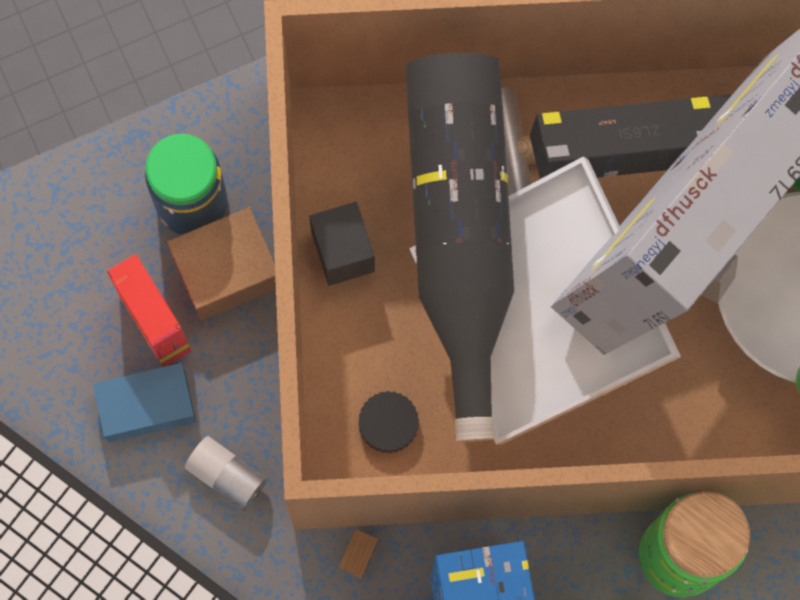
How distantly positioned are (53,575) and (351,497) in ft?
0.944

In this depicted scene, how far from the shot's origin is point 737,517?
4.948 feet

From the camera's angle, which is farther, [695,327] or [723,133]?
[695,327]

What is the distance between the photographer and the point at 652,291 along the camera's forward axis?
1.380m

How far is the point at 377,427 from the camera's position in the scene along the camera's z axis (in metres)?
1.650

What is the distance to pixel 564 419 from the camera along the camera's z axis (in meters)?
1.667

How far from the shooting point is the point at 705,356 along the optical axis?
1682 millimetres

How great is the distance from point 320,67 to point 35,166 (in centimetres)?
26.4

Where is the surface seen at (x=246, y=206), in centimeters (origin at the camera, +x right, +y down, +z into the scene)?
(-13.3, -8.1, 171.4)

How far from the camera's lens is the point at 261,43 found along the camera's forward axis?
2741mm

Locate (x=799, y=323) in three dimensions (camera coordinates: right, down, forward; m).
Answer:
(0.340, 0.020, 1.686)

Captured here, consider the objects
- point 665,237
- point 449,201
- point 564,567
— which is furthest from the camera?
point 564,567

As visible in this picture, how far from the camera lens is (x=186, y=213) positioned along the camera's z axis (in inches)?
64.41

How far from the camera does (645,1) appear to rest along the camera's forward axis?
1589mm

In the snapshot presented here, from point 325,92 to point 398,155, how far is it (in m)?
0.086

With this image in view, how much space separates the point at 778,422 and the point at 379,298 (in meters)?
0.353

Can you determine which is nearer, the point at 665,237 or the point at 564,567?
the point at 665,237
